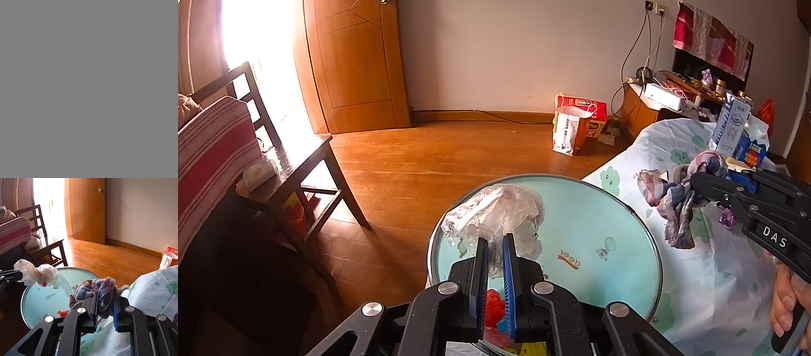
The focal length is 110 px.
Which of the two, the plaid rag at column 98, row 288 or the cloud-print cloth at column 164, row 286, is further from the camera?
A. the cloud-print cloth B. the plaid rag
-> A. the cloud-print cloth
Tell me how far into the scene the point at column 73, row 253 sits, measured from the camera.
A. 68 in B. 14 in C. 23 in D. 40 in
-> A. 68 in
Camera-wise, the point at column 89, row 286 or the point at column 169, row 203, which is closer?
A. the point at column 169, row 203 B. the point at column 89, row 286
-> B. the point at column 89, row 286
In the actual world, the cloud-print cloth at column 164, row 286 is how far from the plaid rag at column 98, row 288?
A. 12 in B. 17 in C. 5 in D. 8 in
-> D. 8 in
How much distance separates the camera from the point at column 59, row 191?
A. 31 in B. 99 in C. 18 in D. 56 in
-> B. 99 in
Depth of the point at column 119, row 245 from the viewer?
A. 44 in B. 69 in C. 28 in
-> B. 69 in
